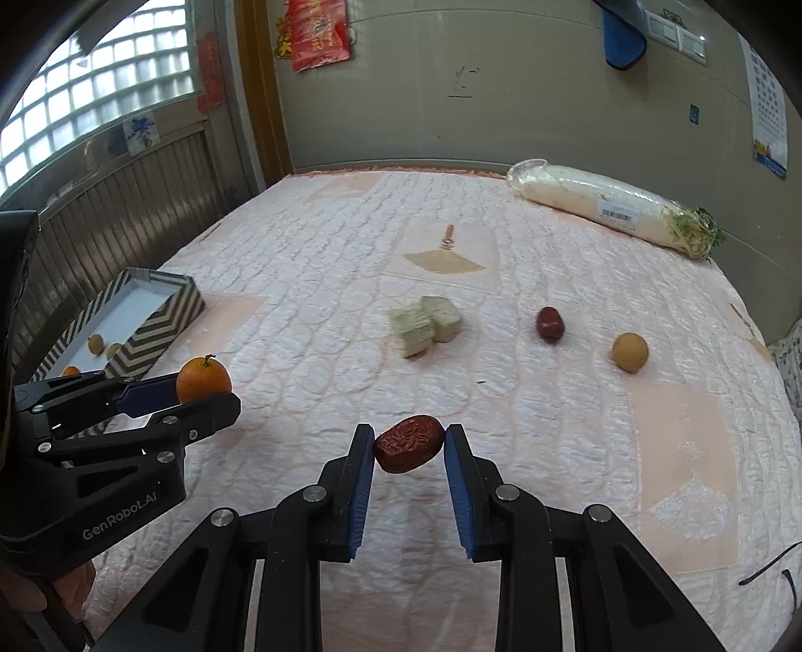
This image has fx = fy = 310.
How much does the wrinkled red date at [413, 440] measure along its longest side?
28 millimeters
How broad is the wrinkled red date at [413, 440]?
19 millimeters
What's the straight distance from the wrinkled red date at [413, 440] over to the plastic-wrapped white radish at [641, 213]?
[A] 408 millimeters
[B] 232 millimeters
[A] 408 millimeters
